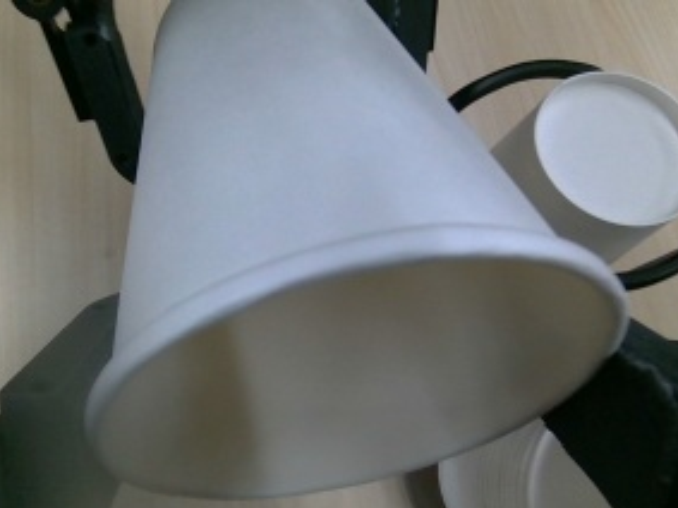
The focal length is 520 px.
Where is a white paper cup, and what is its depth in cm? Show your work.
Pixel: (602, 154)
Edge pixels: (548, 95), (668, 219)
Size in pixels = sqrt((668 - 548)^2 + (219 - 95)^2) = 173 px
True size ≈ 5.3 cm
Distance from the camera = focal length * true size / size in pixels = 520 * 5.3 / 173 = 15.9 cm
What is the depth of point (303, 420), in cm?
9.7
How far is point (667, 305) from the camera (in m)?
0.299
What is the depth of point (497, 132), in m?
0.327
